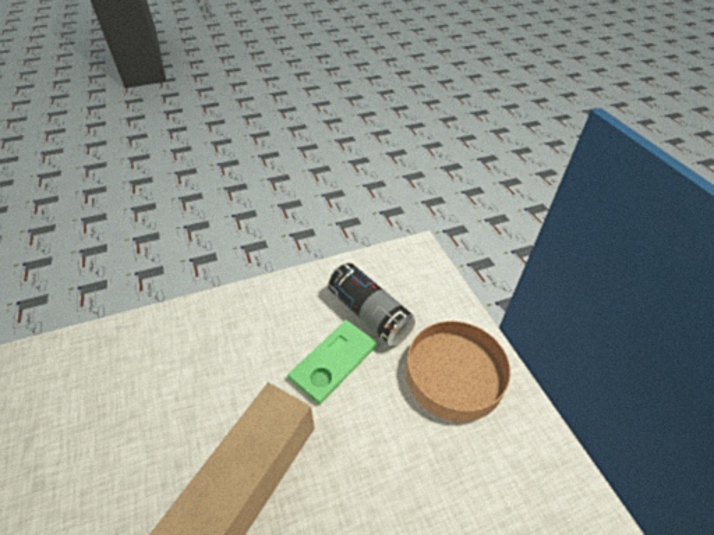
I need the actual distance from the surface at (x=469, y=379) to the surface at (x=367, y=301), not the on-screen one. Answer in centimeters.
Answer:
16.6
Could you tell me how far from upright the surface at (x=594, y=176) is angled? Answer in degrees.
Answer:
0
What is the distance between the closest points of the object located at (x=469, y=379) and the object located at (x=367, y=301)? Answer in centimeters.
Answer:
1.5
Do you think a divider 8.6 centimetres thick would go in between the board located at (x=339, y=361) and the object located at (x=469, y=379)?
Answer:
No.
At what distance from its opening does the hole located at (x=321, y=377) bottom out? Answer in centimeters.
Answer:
1.0
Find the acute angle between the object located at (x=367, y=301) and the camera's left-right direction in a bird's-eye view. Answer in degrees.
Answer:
49
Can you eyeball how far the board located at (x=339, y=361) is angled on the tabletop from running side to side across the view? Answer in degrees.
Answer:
49
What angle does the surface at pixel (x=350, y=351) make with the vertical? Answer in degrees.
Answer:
89
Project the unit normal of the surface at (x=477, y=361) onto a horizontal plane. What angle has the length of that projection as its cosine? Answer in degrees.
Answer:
90
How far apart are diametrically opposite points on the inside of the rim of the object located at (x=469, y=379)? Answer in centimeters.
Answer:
12.5
